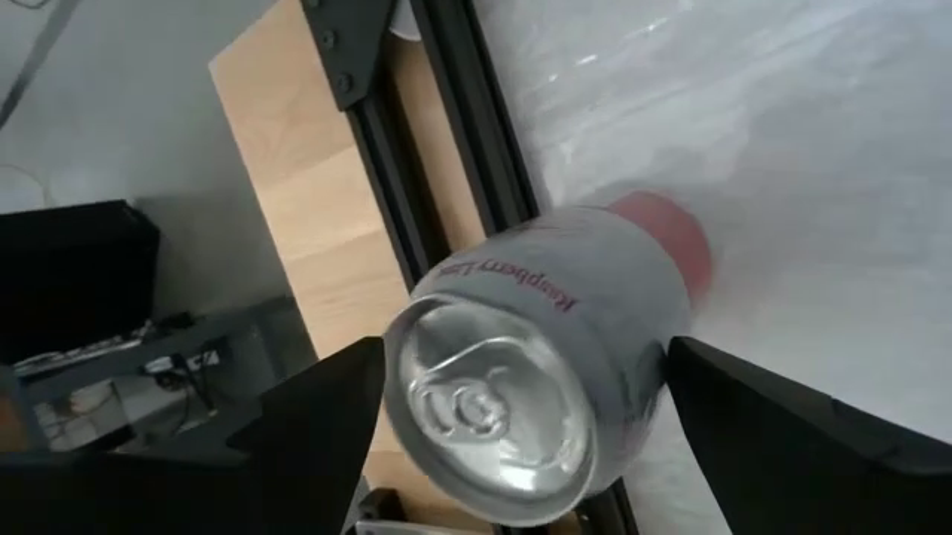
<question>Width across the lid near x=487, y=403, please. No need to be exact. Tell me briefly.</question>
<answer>The width of the lid near x=487, y=403 is 5 cm.</answer>
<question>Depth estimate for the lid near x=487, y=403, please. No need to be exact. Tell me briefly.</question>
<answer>The lid near x=487, y=403 is at a depth of 10 cm.</answer>
